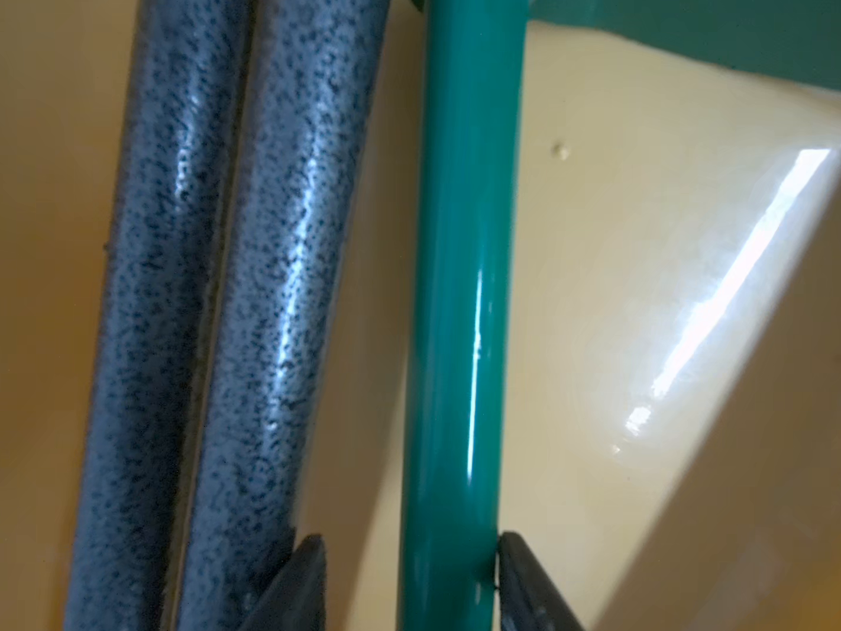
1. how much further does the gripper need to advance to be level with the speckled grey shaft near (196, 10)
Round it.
About 0.03 metres
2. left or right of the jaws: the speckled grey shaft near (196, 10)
Left
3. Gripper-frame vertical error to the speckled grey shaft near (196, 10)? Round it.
Up by 0.10 metres
